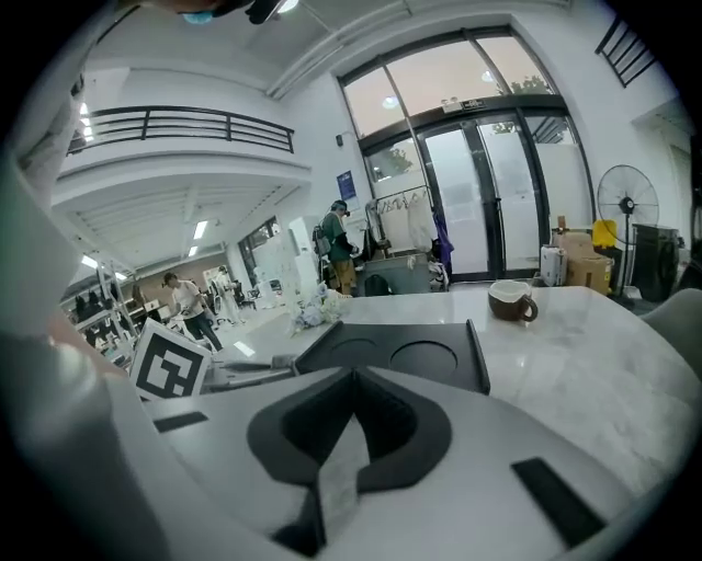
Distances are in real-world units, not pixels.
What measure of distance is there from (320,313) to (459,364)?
407mm

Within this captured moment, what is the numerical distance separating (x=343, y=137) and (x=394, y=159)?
2.984 feet

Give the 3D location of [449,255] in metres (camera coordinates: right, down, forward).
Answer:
(1.318, -0.405, 2.122)

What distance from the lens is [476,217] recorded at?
1939 mm

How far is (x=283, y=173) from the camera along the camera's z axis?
228.7 centimetres

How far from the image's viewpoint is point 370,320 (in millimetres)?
470

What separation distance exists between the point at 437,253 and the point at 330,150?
243.6 centimetres

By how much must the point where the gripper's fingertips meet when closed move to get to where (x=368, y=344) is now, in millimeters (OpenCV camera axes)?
(28, 41, 144)

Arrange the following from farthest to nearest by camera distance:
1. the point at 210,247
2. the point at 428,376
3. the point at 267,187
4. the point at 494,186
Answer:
1. the point at 210,247
2. the point at 267,187
3. the point at 494,186
4. the point at 428,376

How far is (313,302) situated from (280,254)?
316.2cm

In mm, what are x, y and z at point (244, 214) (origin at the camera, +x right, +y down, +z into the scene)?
(-2928, -1871, 3726)

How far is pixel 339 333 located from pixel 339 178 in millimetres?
2893

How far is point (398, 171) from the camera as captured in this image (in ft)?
7.453

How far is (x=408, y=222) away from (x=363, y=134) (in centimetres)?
180.0

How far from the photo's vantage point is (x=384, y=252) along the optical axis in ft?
8.970

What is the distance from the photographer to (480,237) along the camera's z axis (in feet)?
6.549

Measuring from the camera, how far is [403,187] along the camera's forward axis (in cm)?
233.0

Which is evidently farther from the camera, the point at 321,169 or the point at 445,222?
the point at 321,169

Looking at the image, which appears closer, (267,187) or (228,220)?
(267,187)

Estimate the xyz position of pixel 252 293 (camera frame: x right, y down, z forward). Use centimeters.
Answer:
(-312.8, 25.8, 463.1)

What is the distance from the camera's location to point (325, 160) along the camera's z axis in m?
2.491

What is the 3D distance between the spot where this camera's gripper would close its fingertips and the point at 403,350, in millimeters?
139

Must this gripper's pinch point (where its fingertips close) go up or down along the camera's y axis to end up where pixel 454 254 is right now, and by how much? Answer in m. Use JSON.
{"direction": "up", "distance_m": 0.512}

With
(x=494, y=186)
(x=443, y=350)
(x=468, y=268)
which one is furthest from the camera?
(x=468, y=268)

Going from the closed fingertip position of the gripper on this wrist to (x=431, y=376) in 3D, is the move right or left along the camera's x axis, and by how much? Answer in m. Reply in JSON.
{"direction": "right", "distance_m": 0.092}

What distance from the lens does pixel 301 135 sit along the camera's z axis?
2.507m

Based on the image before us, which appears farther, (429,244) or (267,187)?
(267,187)
